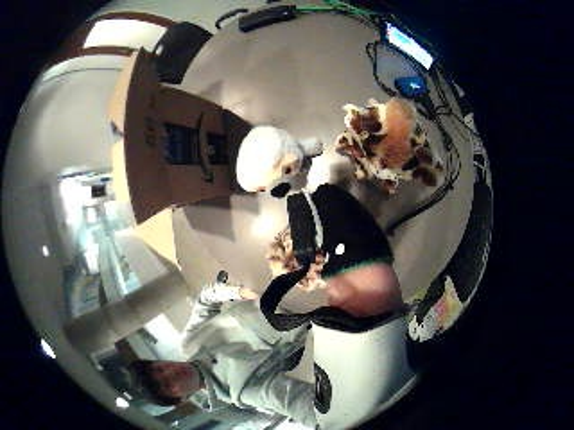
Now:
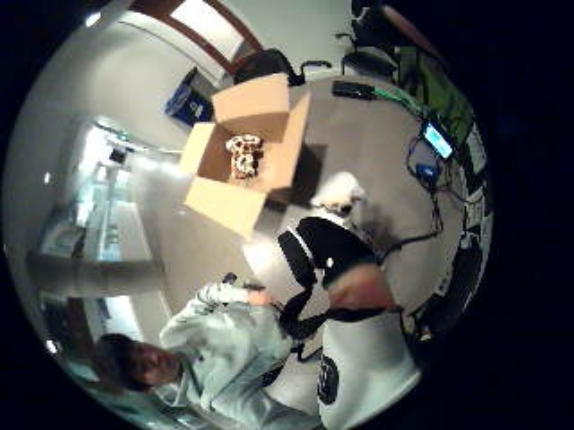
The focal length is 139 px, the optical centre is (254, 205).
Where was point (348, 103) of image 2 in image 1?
[266, 32]
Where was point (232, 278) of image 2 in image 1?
[224, 276]
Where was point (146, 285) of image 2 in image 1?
[172, 298]
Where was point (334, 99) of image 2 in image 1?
[248, 36]
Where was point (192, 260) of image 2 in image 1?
[200, 259]
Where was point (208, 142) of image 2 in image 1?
[125, 157]
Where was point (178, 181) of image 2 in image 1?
hidden
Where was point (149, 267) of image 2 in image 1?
[168, 280]
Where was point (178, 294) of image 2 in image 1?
hidden
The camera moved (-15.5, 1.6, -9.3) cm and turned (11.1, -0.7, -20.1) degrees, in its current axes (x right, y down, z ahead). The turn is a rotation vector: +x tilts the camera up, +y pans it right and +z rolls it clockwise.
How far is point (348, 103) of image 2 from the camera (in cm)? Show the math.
Match in image 1: (266, 32)
Lens distortion: too large to triangulate
Depth ≈ 34.1 cm
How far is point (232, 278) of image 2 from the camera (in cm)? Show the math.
Match in image 1: (224, 276)
Lens distortion: too large to triangulate
Depth ≈ 63.3 cm
